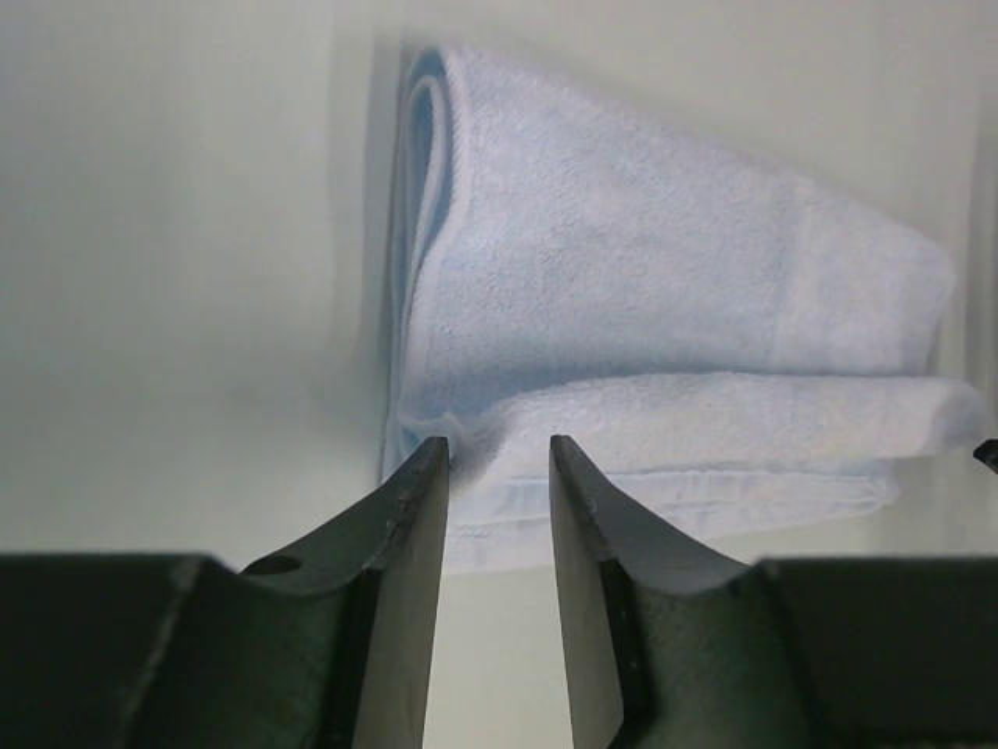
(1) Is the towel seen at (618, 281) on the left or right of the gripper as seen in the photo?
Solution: right
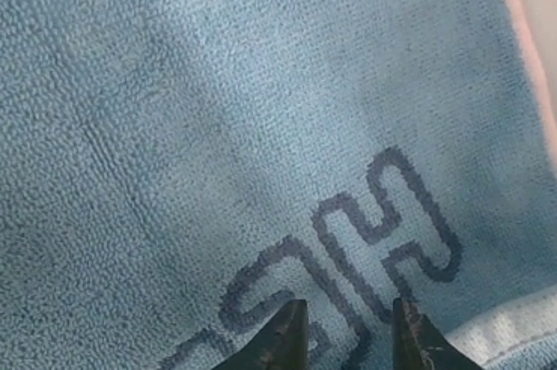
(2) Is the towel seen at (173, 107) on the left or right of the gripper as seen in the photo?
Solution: left
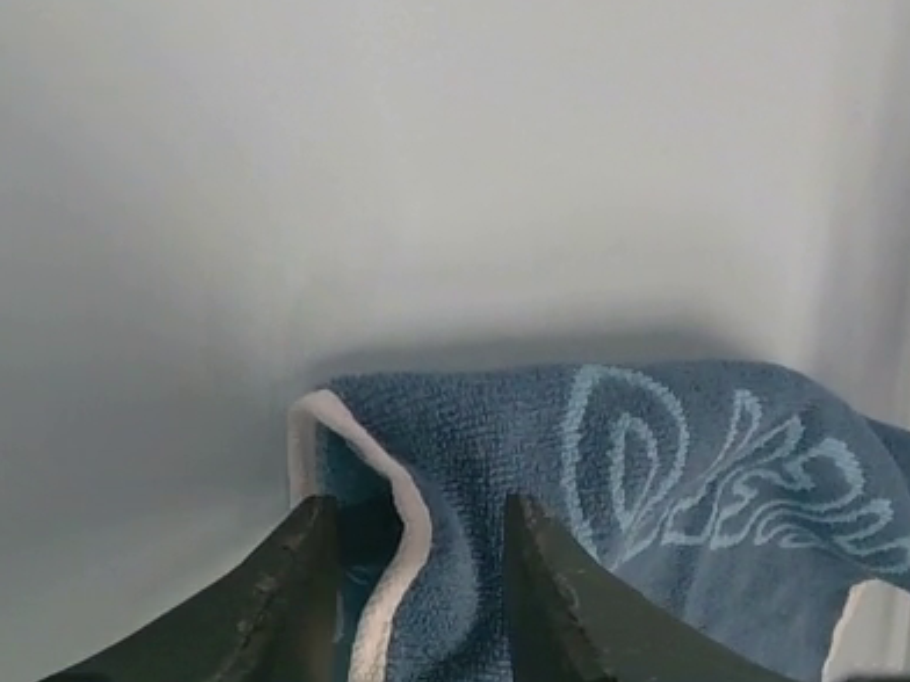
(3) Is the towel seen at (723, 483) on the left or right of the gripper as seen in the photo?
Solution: right
